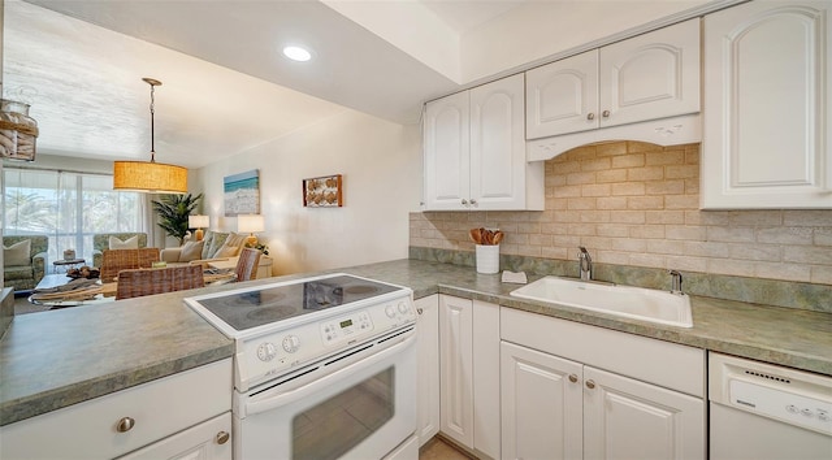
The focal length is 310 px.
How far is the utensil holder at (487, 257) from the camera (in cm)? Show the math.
Edge pixels: (487, 244), (487, 274)
True size ≈ 18.3 cm
Size in pixels = 274 - 244 = 30 px
Depth = focal length · true size / size in pixels = 310 · 18.3 / 30 = 189.1 cm
